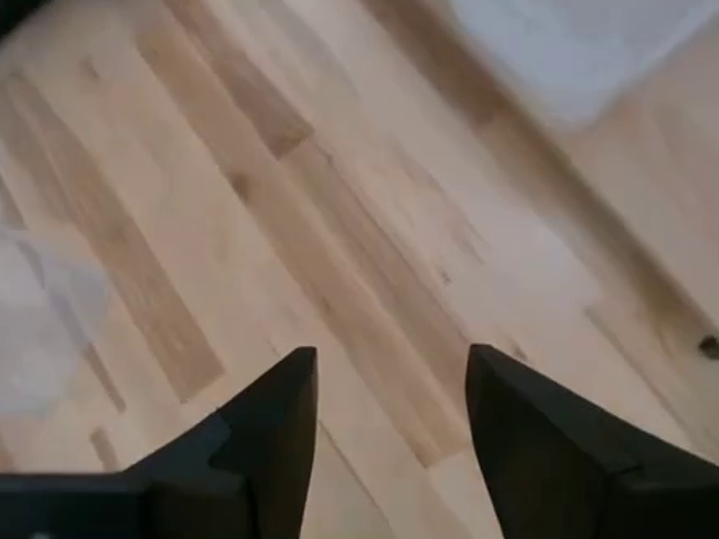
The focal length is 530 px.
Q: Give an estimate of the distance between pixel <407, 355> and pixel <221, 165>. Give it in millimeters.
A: About 223 mm
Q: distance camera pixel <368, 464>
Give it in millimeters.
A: About 388 mm
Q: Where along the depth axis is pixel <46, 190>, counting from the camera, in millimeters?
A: About 484 mm
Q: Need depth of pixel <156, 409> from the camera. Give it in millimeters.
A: About 429 mm
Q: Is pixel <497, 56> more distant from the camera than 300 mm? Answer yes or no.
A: Yes
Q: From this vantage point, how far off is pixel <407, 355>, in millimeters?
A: About 395 mm
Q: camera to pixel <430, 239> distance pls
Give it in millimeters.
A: About 404 mm
